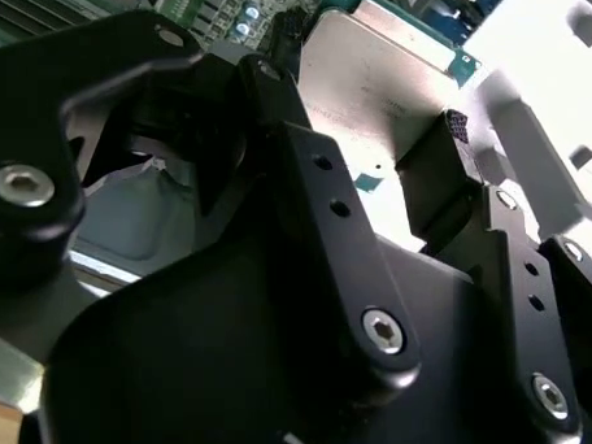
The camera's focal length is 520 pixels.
When the surface at x=156, y=91 and the surface at x=422, y=161 are compared by camera distance, the farther is the surface at x=422, y=161.
The difference in camera distance, the surface at x=53, y=4 minus the surface at x=99, y=44, is 23.7 centimeters.
Of the surface at x=164, y=4 and the surface at x=277, y=391, the lower depth value goes to the surface at x=277, y=391.
